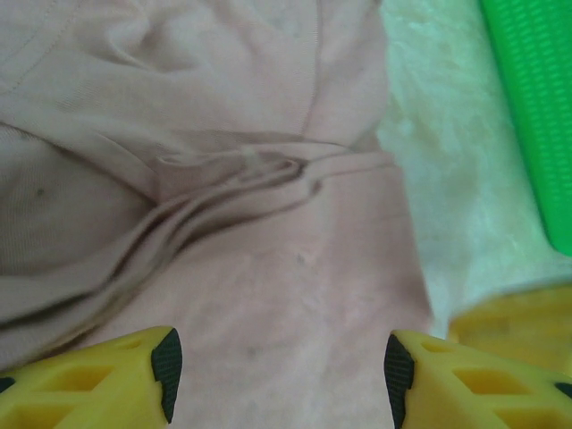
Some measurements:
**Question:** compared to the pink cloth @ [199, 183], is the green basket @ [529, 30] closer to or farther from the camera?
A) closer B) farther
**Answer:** B

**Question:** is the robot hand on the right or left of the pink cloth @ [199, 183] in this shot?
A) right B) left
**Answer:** A

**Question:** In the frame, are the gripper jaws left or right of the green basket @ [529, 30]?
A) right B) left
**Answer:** B

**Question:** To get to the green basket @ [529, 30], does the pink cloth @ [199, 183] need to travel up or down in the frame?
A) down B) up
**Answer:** B

